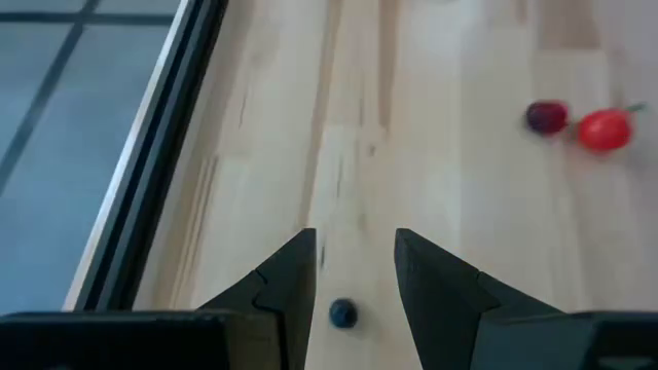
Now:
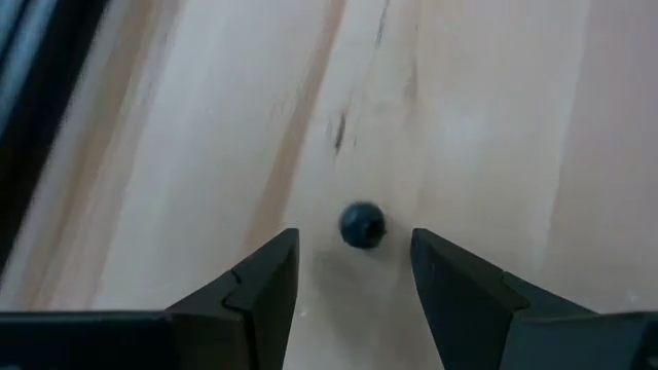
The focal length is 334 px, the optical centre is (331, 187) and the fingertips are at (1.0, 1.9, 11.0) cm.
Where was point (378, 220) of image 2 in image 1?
[352, 309]
